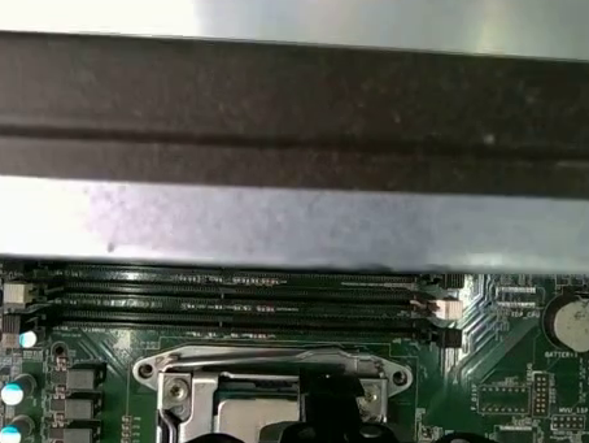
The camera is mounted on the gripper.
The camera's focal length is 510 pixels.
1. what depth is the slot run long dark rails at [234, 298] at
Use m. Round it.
Around 0.19 m.
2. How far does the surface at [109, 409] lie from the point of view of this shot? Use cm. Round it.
Around 19 cm.
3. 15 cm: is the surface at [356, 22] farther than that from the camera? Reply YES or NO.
YES.
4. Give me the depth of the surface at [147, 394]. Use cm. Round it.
Around 19 cm.
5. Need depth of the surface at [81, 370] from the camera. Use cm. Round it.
Around 18 cm.
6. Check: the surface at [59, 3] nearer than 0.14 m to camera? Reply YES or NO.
NO.
